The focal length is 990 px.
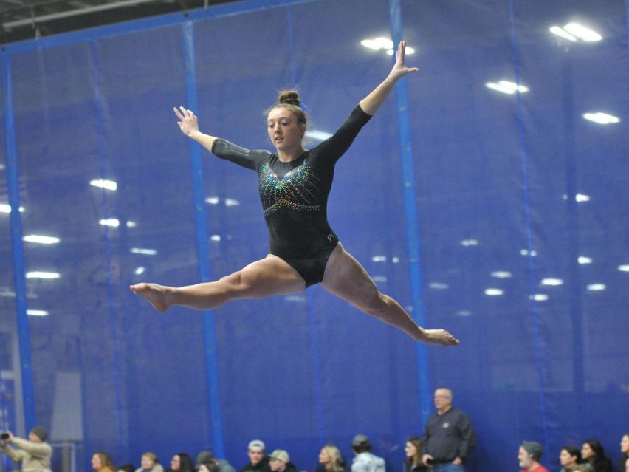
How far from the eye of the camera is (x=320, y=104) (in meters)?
10.7

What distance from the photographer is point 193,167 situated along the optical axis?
1125 centimetres

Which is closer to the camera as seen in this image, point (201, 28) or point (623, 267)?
point (623, 267)

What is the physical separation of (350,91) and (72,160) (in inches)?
143

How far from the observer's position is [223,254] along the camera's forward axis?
11.0m

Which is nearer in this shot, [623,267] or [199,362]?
[623,267]

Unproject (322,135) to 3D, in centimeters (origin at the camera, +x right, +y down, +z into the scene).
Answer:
(8, -108, 1061)

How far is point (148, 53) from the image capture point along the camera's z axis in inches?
457

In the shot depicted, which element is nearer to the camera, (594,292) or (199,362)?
(594,292)

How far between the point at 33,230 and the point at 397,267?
4.66 meters

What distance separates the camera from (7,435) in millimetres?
11139

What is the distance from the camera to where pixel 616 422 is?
9213mm

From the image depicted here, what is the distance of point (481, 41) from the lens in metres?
10.1

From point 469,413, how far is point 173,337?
351cm

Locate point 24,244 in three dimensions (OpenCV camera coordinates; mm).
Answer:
(-3539, 108, 12006)

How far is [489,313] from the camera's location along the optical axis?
983cm

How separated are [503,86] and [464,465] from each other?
3.77m

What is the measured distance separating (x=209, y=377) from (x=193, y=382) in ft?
0.70

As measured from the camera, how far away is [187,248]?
11.2 m

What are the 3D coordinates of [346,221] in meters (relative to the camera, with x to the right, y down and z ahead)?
(0.34, -0.15, 10.55)

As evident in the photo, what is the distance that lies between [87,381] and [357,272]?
23.8 feet
